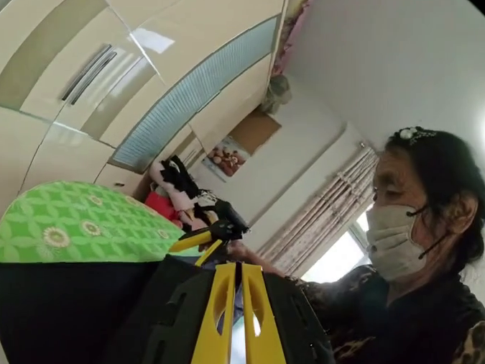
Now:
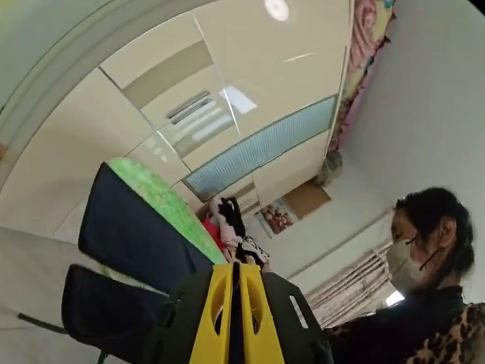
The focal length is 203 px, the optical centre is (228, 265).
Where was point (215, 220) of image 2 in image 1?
[162, 190]
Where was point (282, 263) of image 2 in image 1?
[244, 205]
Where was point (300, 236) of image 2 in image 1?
[255, 173]
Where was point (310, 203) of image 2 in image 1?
[260, 135]
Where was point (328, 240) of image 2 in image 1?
[288, 171]
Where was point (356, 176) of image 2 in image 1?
[306, 98]
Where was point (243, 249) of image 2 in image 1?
[200, 207]
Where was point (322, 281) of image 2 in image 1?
[289, 217]
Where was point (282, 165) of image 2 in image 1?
[222, 103]
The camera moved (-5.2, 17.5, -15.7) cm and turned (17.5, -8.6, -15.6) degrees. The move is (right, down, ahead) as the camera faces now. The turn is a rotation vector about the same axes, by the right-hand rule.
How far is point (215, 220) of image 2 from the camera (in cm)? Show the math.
In image 1: (162, 190)
Lens distortion: too large to triangulate
Depth ≈ 171.8 cm
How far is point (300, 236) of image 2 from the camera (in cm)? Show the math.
In image 1: (255, 173)
Lens distortion: too large to triangulate
Depth ≈ 270.3 cm
